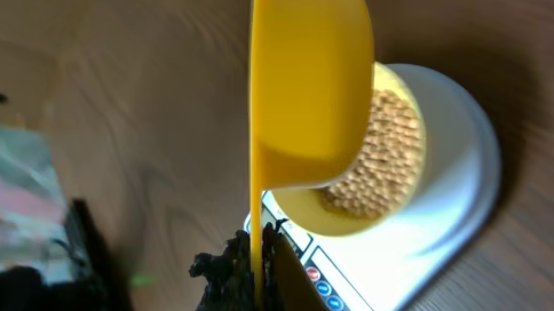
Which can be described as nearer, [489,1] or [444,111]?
[444,111]

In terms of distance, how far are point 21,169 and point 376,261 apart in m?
1.017

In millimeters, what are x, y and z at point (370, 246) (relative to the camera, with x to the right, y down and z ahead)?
(66, 65, 275)

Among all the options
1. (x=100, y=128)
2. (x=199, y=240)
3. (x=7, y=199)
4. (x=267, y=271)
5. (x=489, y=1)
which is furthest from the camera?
(x=7, y=199)

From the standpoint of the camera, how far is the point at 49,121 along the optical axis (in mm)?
854

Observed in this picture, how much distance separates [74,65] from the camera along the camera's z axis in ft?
2.594

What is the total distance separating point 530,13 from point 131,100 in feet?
1.760

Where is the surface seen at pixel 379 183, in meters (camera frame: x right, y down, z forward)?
(0.069, 0.019, 0.262)

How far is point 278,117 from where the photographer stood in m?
0.084

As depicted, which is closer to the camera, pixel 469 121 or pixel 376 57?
pixel 469 121

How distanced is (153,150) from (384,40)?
358 millimetres

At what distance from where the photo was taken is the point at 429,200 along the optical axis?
0.246 m

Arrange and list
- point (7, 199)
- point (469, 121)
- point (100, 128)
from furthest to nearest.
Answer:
point (7, 199) > point (100, 128) > point (469, 121)

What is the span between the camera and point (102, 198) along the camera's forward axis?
0.623 m

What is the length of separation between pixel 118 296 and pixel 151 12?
1.486 feet

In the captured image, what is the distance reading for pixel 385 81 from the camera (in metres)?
0.241

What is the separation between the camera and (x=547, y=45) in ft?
0.811

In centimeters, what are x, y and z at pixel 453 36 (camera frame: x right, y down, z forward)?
(13.2, -9.0, 28.4)

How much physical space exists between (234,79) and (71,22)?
0.608 m

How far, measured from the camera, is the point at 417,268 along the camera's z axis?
262 mm

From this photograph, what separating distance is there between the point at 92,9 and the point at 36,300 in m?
0.598

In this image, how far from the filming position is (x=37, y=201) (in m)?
1.037

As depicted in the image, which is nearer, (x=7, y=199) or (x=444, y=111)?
(x=444, y=111)
